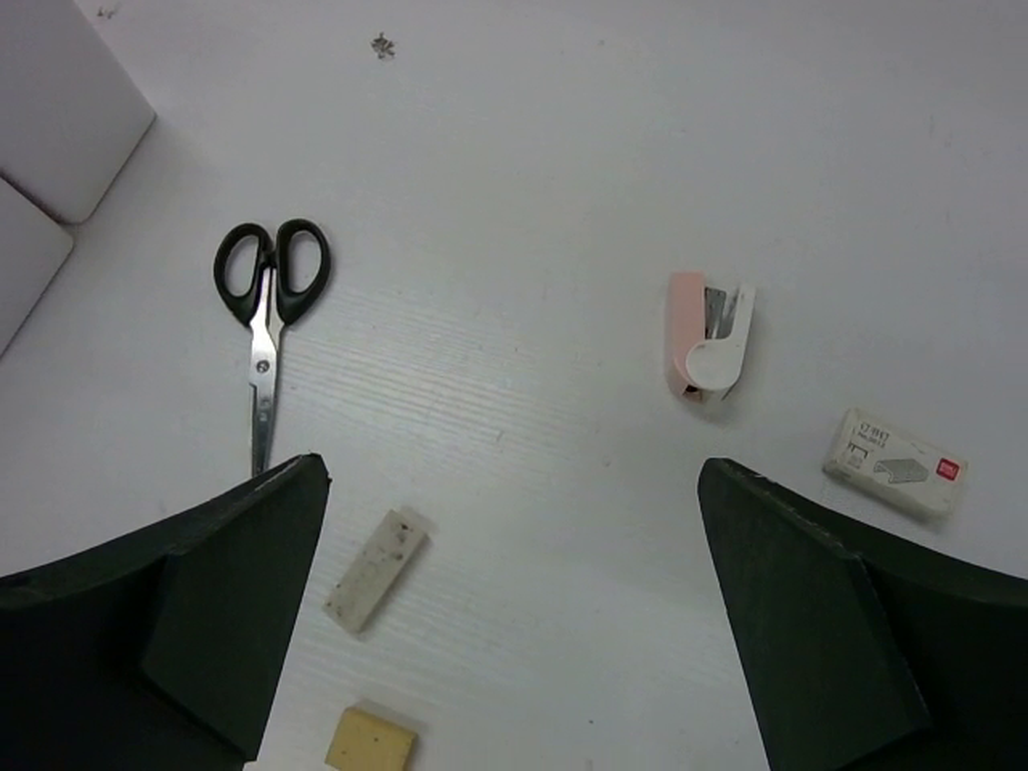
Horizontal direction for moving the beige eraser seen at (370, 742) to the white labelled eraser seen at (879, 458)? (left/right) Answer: right
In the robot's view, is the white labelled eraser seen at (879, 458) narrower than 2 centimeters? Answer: no
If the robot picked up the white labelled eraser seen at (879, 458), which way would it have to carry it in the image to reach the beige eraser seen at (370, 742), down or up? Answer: down
